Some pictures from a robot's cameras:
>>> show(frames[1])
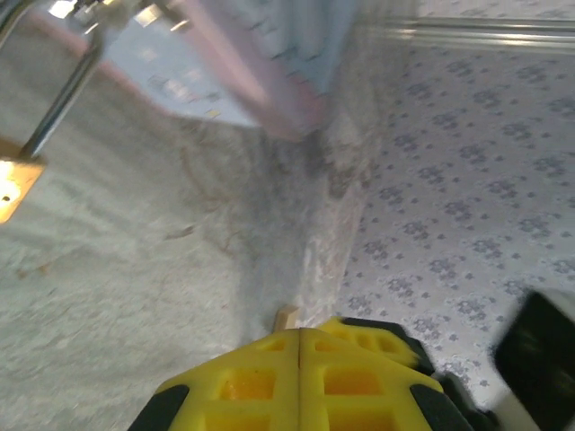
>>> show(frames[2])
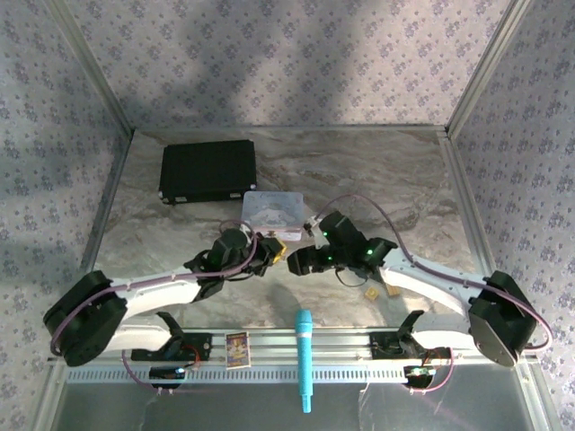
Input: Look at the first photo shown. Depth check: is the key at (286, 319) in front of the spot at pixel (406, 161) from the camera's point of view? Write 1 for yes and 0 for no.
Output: 1
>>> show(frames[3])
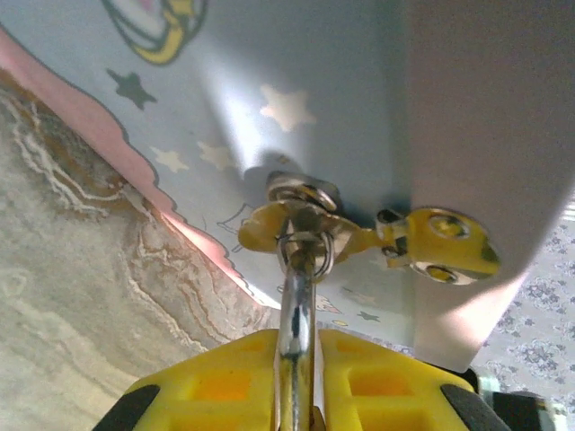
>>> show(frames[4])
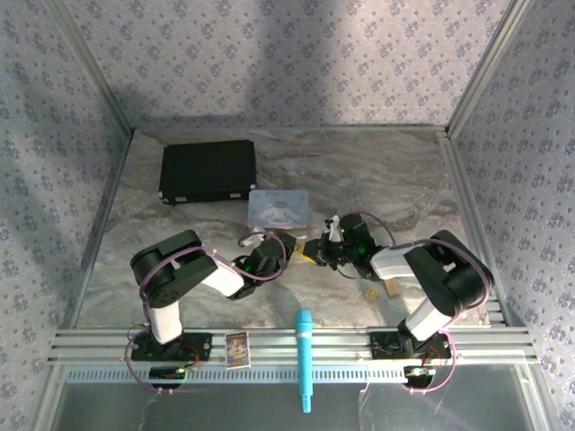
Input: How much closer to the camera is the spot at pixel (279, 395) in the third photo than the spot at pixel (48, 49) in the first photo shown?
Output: 5.8 centimetres
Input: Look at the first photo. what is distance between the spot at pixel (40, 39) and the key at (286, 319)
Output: approx. 32.7 centimetres
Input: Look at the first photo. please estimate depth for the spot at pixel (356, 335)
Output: approx. 14.5 centimetres
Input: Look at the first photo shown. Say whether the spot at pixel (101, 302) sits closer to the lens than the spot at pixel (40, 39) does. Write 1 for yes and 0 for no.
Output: 0
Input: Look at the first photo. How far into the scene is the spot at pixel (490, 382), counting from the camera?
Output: approx. 55.8 centimetres
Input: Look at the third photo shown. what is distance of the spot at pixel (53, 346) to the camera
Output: approx. 7.1 centimetres
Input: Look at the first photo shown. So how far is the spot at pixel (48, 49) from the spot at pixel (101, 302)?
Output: approx. 11.3 centimetres
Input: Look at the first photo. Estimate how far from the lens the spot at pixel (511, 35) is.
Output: approx. 65.5 centimetres
